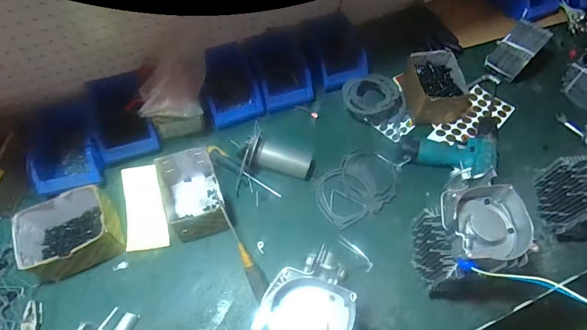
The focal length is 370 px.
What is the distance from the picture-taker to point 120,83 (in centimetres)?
74.5

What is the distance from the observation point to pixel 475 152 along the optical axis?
2.538ft

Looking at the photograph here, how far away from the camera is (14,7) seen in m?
0.628

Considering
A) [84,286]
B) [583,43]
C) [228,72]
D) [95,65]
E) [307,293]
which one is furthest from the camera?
[583,43]

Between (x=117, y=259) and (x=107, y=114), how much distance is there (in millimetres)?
285

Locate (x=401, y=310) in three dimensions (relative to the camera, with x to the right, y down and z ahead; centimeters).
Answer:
(19.2, 25.9, 66.7)

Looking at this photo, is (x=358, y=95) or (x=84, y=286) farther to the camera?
(x=358, y=95)

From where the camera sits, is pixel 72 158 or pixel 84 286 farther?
pixel 72 158

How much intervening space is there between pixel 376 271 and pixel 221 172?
36.5cm

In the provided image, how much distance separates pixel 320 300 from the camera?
0.509m

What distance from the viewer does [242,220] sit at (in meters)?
0.745

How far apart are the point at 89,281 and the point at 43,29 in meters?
0.463

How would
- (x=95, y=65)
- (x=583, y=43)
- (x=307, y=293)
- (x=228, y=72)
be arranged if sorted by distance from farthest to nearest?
(x=583, y=43), (x=228, y=72), (x=95, y=65), (x=307, y=293)

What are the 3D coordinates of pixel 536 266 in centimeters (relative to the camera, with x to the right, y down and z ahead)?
(45.3, 19.0, 69.8)

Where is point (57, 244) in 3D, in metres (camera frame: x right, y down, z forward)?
(-0.444, 0.150, 0.706)

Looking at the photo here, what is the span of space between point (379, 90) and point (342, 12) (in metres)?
0.252

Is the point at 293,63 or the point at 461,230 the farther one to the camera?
the point at 293,63

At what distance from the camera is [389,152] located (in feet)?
2.680

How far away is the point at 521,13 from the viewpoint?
89.4cm

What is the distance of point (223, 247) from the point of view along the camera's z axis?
0.718 m

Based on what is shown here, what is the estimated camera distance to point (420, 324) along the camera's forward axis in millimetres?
657

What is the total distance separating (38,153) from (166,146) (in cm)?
24.6

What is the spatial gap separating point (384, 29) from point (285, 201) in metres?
0.537
